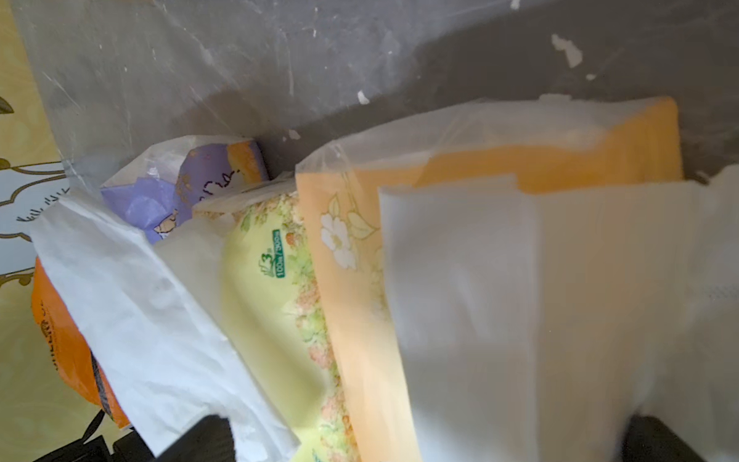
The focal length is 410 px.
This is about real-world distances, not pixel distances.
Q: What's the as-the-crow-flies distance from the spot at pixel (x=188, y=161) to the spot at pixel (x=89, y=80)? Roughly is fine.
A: 0.28m.
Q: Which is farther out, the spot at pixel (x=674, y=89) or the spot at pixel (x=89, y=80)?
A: The spot at pixel (x=89, y=80).
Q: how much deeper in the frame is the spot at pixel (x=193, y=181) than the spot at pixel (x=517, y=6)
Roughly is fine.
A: 0.09m.
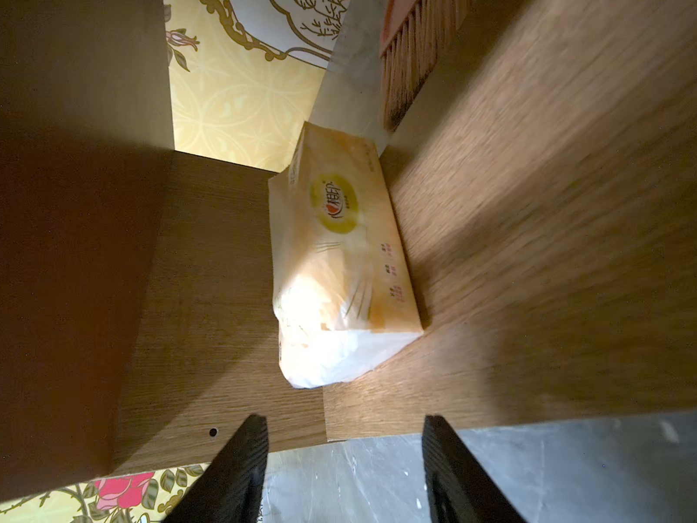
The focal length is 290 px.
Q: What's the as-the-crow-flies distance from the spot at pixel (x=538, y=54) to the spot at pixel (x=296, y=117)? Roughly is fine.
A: 0.47m.
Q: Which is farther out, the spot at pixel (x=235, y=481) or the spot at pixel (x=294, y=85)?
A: The spot at pixel (x=294, y=85).
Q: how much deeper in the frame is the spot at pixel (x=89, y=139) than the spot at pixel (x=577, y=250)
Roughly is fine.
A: 0.05m.
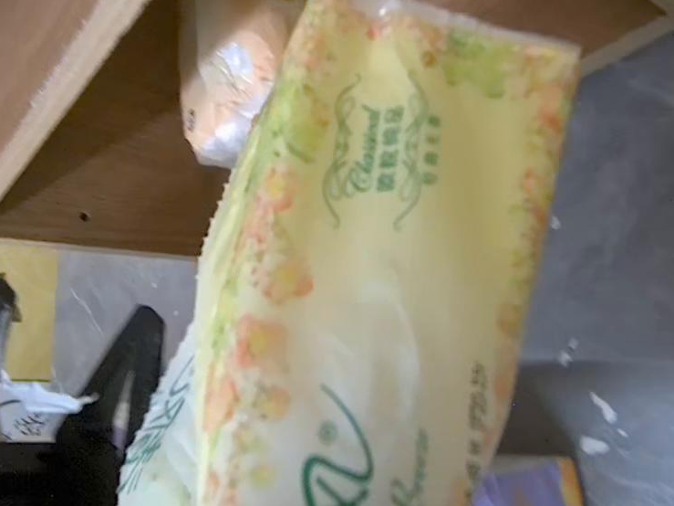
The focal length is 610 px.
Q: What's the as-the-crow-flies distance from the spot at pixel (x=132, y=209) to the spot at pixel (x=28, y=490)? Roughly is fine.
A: 0.18m.
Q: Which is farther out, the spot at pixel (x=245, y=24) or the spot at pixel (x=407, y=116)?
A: The spot at pixel (x=245, y=24).
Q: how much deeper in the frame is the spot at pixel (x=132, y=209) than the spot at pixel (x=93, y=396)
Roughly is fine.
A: 0.13m.
